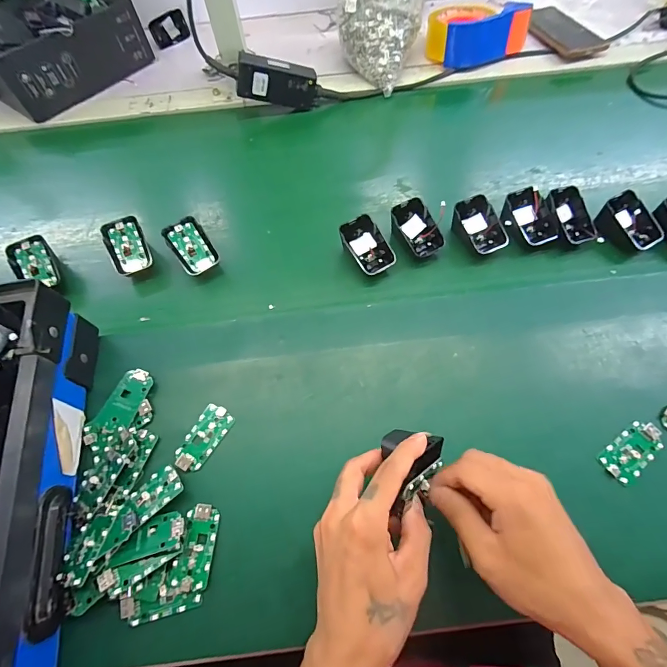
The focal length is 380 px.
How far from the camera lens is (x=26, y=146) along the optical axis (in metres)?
0.69

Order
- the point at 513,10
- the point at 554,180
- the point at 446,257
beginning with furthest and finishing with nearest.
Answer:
1. the point at 513,10
2. the point at 554,180
3. the point at 446,257

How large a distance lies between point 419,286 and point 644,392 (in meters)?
0.25

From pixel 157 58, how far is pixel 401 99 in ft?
1.48

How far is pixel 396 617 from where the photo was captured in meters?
0.23

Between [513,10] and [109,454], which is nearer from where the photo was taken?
[109,454]

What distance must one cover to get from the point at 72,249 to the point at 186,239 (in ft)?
0.55

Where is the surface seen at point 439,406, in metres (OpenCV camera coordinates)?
(0.105, 0.073, 0.372)

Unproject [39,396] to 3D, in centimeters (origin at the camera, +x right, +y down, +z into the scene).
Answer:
(-24.5, 5.3, 31.3)

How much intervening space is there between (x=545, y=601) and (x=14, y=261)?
0.60m

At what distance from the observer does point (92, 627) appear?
11.72 inches

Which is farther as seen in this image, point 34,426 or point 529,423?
point 529,423

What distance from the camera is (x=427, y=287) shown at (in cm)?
44.5

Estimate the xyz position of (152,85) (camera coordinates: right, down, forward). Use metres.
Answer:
(-0.313, -0.428, 0.649)

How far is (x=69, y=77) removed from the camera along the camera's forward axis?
23.36 inches

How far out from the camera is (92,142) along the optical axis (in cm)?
69.8

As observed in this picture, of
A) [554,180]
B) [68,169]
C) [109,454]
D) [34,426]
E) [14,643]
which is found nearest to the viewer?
[14,643]

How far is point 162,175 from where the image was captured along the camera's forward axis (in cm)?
72.8

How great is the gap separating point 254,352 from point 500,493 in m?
0.26

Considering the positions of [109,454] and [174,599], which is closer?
[174,599]

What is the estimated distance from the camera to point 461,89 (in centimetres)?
66.1

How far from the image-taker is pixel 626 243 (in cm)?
43.6

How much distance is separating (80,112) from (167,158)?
142 millimetres
